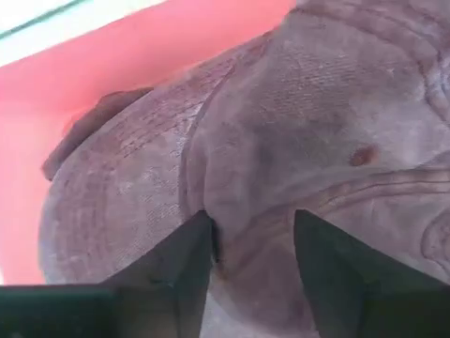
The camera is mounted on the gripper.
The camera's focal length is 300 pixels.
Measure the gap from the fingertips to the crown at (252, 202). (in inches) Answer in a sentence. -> Measured at the fingertips, my distance to the crown at (252, 202) is 0.6in.
